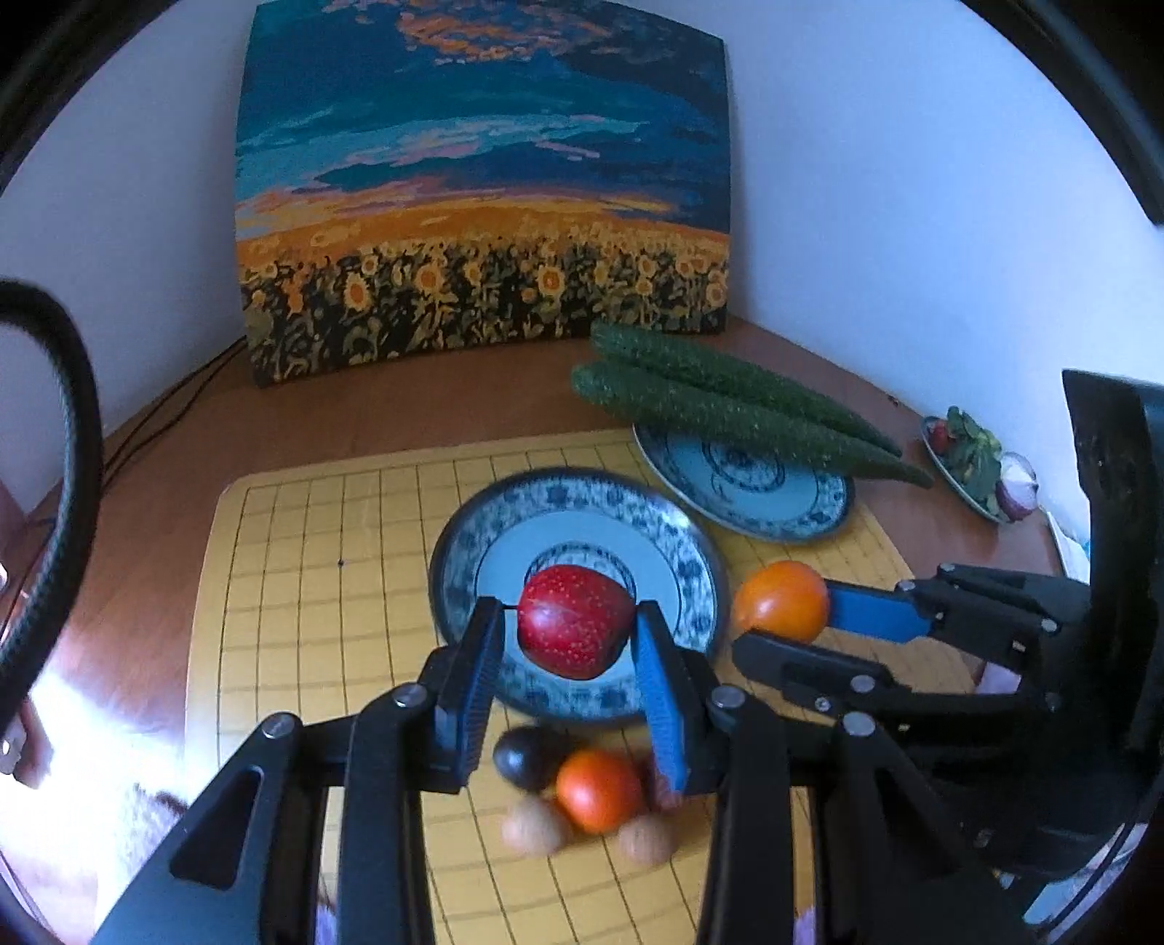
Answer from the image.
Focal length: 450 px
Question: To move the blue-patterned plate @ x=757, y=496 farther from the frame's centre, would a left or right pan of the camera help?
Answer: Left

Question: Where, left or right, would the blue-patterned plate @ x=757, y=496 be in a left-right mirrored copy of the picture?
Answer: Left

